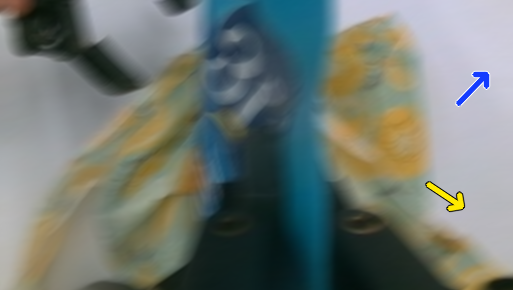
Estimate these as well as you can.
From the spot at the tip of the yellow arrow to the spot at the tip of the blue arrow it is 11.6 cm.
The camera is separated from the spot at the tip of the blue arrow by 33.7 cm.
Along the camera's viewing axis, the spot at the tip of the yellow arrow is 29.9 cm out.
